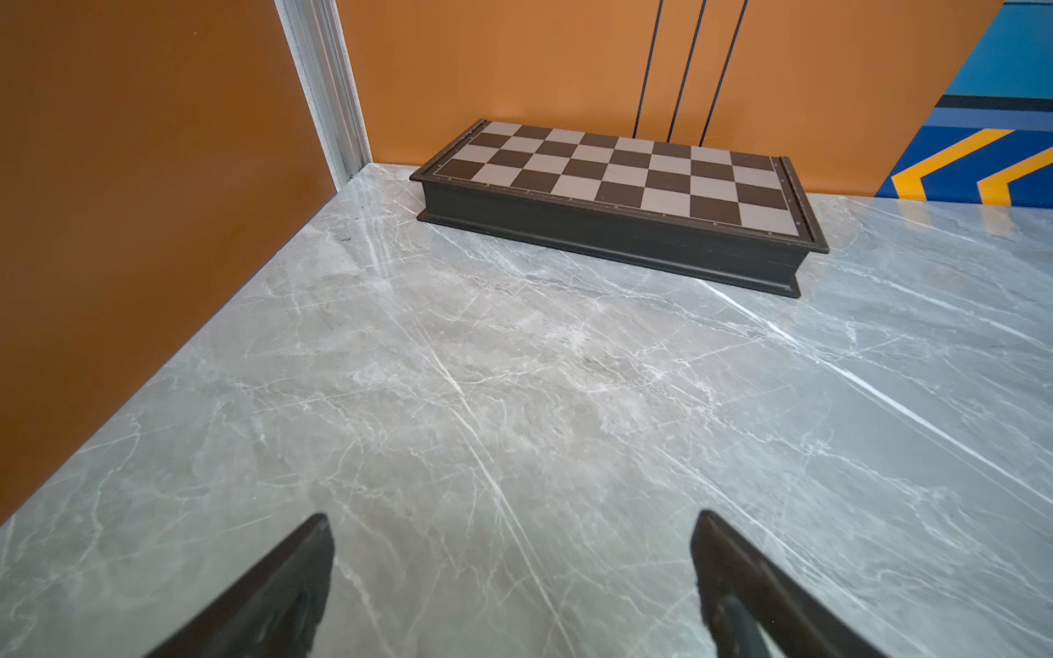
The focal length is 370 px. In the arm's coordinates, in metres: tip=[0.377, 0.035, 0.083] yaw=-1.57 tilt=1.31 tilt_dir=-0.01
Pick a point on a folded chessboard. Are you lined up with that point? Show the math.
Folded chessboard: at (616, 188)
Going straight down, the gripper lands at: (511, 606)
Error right in the picture ≈ 0.084 m
Error up in the picture ≈ 0.260 m
Picture right, in the arm's axes = (cos(yaw), sin(yaw)) = (cos(-1.57), sin(-1.57)) = (0.001, -1.000)
Picture up, in the arm's axes = (-sin(yaw), cos(yaw)) = (1.000, 0.001)
Move = error right × picture right + error up × picture up = 0.084 × (0.001, -1.000) + 0.260 × (1.000, 0.001) = (0.260, -0.084) m
Goal = tip + move = (0.377, 0.035) + (0.260, -0.084) = (0.637, -0.049) m
Distance to move = √(0.260² + (-0.084)²) = 0.273 m
Lined up (within 0.02 m)? 0.273 ≥ 0.02, so no
